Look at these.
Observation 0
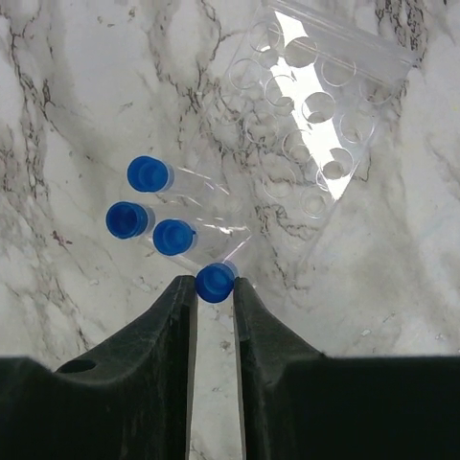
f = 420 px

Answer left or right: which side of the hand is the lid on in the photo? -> left
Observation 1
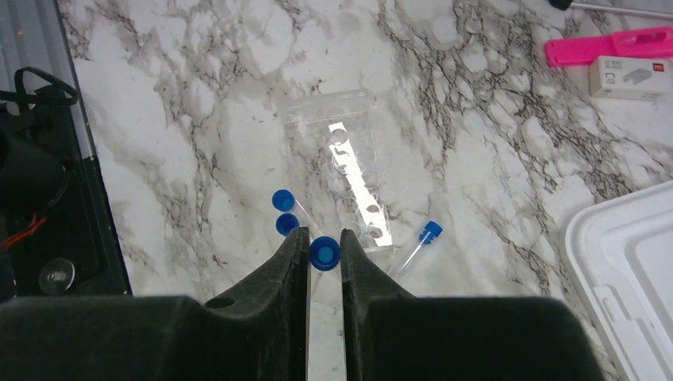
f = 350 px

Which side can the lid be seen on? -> right
